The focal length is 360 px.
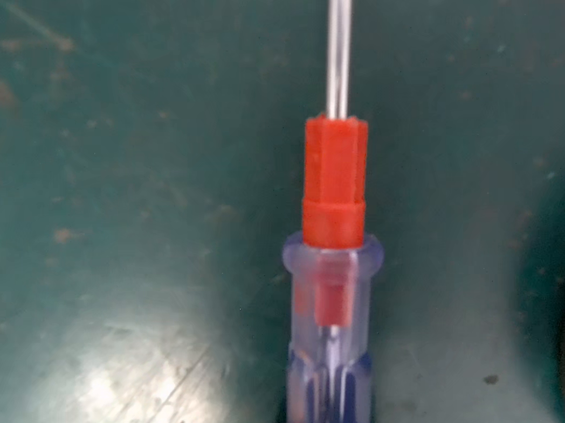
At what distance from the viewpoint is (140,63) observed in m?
0.085

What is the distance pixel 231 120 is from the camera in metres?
0.087

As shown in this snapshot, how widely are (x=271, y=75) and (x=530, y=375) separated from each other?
0.105 meters

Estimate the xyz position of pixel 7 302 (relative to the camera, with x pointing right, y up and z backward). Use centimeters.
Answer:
(-6.6, -2.1, -9.1)

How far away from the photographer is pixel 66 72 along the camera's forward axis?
0.085 metres

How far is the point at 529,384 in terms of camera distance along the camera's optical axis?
3.82 inches

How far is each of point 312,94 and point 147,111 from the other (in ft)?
0.123

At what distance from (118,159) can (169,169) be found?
0.037ft

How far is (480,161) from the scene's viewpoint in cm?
8.9

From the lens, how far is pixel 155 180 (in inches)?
3.47

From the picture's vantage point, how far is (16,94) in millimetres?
85

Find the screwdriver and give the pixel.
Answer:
(330, 332)

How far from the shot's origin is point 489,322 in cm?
9.4

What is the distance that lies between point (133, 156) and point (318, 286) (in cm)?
5.1

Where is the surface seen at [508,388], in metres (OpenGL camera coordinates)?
(0.066, -0.048, -0.097)
